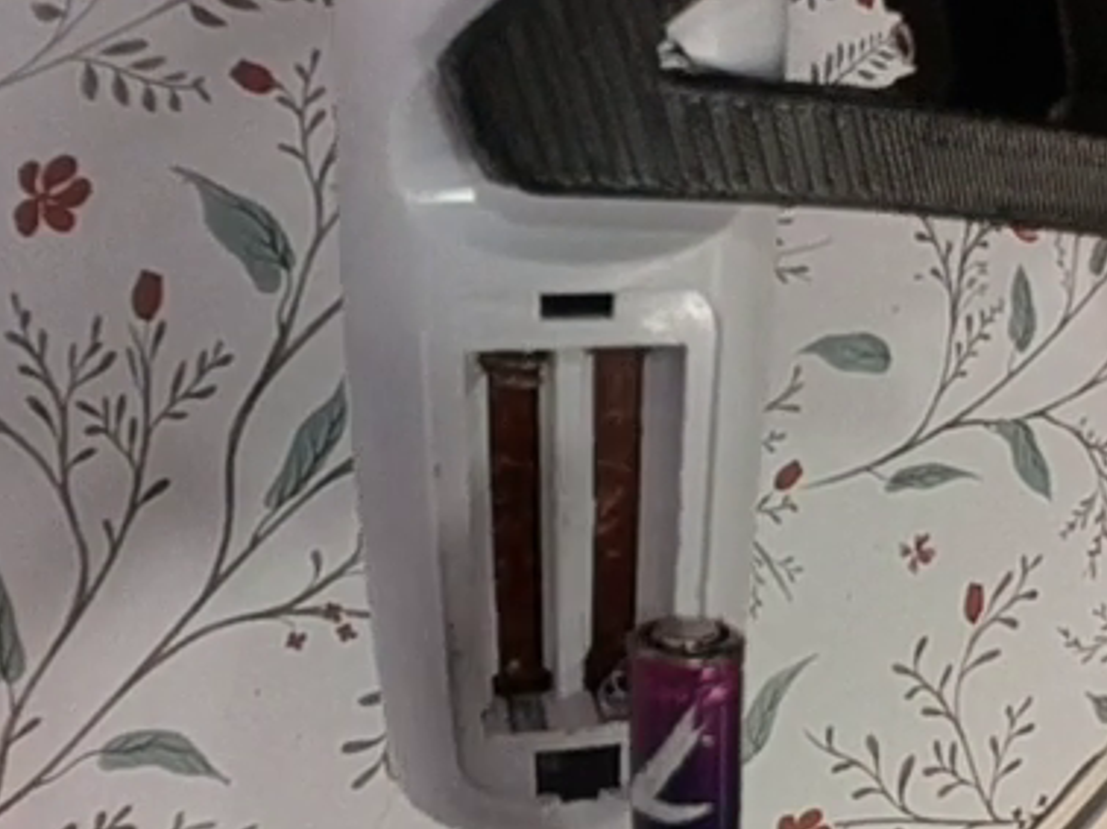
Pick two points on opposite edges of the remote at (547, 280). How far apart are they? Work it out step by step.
Physical span ≈ 4.1 cm
Endpoints: (343, 278), (768, 283)
Span in the image = sqrt((768 - 343)^2 + (283 - 278)^2) = 425 px
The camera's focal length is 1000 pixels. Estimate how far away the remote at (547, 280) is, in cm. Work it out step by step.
Distance from the camera = focal length * physical span / span in the image = 1000 * 4.1 / 425 = 9.6 cm
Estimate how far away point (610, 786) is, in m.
0.11
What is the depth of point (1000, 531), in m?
0.27
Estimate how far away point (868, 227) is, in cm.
24.8
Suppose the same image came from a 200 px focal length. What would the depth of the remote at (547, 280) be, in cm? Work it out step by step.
Distance from the camera = focal length * physical span / span in the image = 200 * 4.1 / 425 = 1.9 cm
